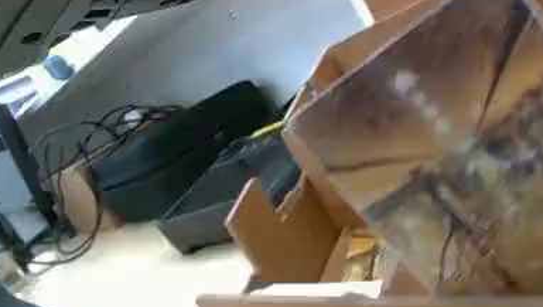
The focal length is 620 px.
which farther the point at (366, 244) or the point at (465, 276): The point at (366, 244).
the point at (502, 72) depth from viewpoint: 10.0 centimeters.
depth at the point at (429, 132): 11.1 centimeters.
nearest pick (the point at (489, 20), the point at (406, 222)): The point at (489, 20).
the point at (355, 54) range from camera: 26.3 centimeters.
